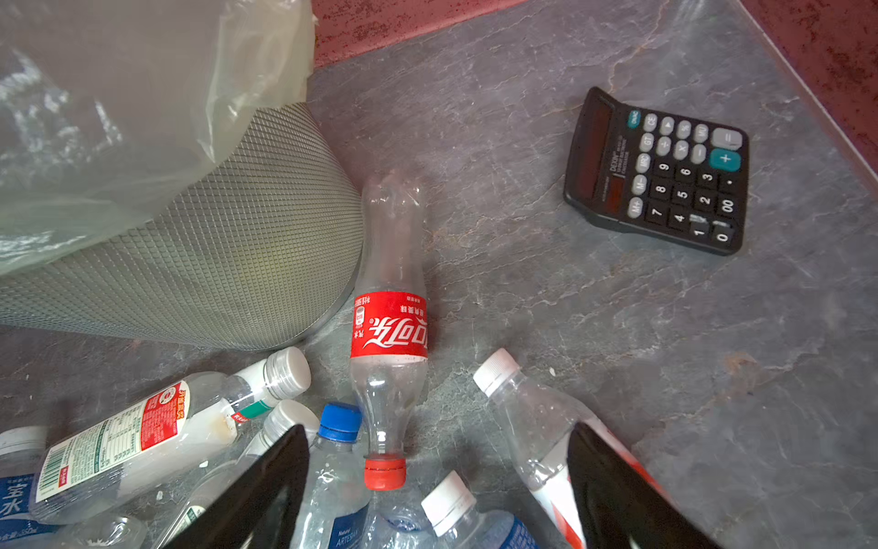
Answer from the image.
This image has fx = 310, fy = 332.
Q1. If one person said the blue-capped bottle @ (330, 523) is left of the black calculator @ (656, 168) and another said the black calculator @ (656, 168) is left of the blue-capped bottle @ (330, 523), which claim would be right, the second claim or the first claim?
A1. the first claim

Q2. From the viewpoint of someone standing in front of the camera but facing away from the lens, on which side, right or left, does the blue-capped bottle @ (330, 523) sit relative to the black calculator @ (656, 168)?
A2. left

